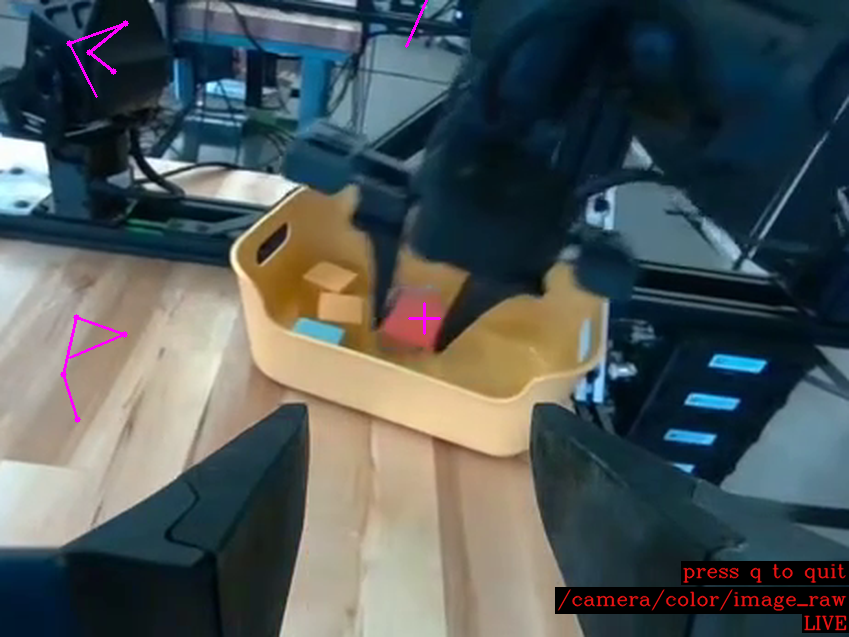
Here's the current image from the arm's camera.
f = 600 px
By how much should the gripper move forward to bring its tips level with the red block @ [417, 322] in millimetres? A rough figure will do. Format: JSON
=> {"answer_mm": 236}
